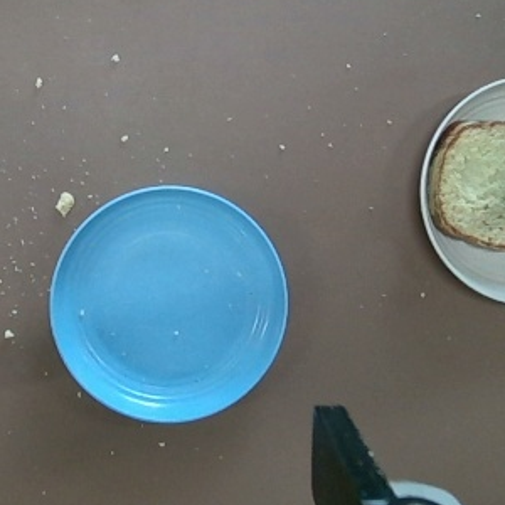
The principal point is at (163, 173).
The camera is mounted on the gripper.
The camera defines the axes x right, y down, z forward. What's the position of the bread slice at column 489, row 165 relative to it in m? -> [0.277, -0.007, 0.553]
